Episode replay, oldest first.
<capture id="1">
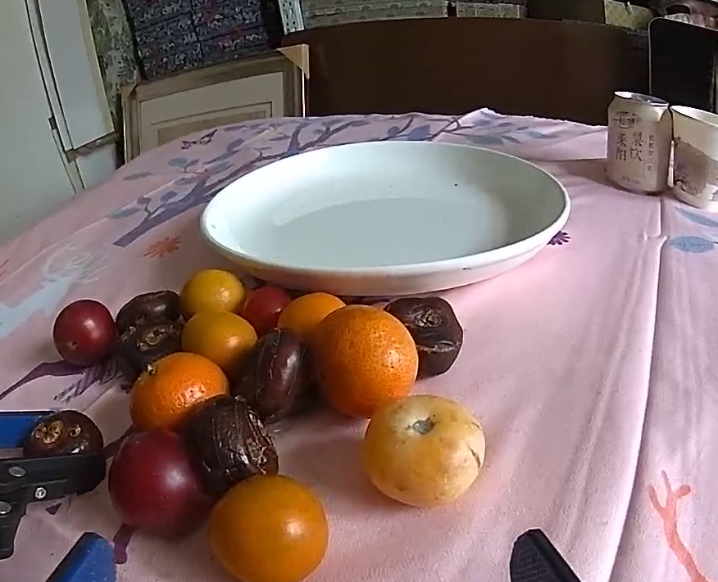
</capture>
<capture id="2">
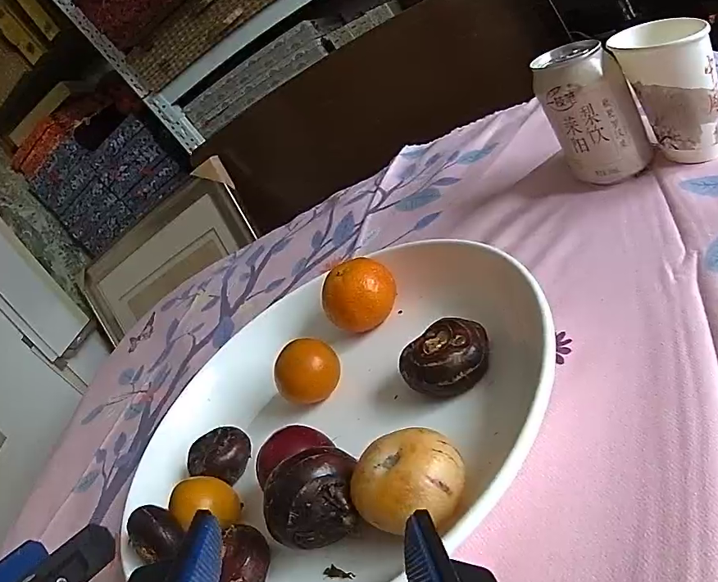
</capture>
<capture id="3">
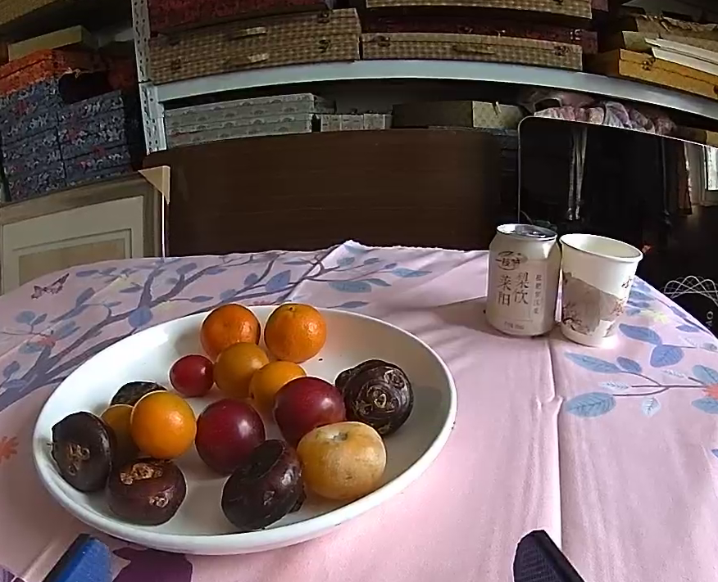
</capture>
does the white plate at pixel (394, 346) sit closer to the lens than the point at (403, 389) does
no
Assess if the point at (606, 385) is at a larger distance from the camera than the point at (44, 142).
no
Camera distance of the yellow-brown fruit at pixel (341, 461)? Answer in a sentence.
Its depth is about 0.220m.
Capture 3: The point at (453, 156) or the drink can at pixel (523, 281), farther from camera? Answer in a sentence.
The farther one is the point at (453, 156).
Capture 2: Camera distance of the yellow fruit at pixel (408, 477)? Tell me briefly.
Roughly 0.160m from the viewpoint.
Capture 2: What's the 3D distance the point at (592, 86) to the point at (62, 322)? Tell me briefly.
Best guess: 1.565m.
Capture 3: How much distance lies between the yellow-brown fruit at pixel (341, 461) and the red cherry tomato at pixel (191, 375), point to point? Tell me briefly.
Around 0.153m.
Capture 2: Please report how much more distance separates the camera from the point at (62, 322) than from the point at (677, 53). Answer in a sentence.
Depth difference is 1.172m.
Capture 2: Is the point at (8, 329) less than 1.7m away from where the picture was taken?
yes
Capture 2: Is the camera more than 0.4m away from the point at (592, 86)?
no
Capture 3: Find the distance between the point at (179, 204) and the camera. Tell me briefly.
About 1.240m from the camera.
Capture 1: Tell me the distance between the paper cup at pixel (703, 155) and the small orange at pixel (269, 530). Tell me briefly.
Around 0.445m, point to point.
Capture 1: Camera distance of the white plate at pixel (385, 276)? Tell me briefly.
Somewhere near 0.246m.
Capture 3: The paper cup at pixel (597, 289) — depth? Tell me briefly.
Approximately 0.382m.
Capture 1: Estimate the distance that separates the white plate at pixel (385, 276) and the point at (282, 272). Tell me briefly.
Looks like 0.055m.
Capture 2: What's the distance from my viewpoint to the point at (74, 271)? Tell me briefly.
Depth: 1.493m.
